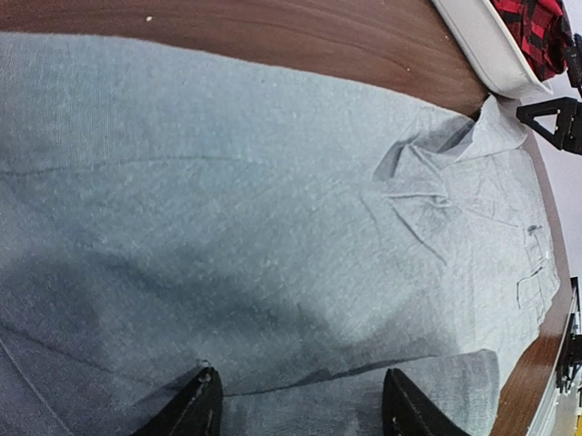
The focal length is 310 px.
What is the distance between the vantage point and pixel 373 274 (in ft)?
0.43

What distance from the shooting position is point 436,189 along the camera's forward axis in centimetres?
17.6

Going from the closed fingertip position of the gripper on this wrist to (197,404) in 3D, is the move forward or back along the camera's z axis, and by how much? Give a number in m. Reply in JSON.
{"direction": "back", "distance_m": 0.021}

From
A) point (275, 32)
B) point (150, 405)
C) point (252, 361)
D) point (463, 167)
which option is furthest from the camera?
point (463, 167)

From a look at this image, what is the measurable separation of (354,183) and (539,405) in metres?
0.46

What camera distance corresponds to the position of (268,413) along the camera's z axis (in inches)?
3.74

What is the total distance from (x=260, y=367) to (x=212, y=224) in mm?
53

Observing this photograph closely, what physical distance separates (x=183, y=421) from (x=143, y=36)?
0.15 meters

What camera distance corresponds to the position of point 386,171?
15.6 centimetres

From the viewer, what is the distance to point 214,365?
0.09 m

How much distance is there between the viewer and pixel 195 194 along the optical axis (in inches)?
3.85

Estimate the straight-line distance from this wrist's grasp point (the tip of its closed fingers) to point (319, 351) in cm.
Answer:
2.0

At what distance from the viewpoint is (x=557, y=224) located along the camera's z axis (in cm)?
48.0

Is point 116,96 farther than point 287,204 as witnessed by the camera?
No

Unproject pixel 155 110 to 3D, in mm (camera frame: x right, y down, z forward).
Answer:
(-48, -39, 90)

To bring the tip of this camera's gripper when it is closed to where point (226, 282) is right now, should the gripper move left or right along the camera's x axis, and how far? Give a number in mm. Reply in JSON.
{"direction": "left", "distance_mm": 25}

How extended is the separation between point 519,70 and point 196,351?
45.6 cm

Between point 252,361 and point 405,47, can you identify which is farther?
point 405,47

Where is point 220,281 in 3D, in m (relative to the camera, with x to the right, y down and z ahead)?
(-0.026, 0.018, 0.098)

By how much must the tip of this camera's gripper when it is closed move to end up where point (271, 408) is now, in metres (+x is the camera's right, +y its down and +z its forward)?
(-0.011, 0.012, 0.003)

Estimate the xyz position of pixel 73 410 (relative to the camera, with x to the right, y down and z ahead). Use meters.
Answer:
(-0.066, 0.053, 0.061)

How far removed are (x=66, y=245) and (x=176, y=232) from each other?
1.44 inches

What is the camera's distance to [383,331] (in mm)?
126

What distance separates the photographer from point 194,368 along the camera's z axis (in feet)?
0.29

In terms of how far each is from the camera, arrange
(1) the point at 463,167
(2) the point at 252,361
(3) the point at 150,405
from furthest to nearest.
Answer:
(1) the point at 463,167
(2) the point at 252,361
(3) the point at 150,405

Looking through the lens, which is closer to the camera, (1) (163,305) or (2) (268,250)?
(1) (163,305)

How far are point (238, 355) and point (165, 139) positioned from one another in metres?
0.08
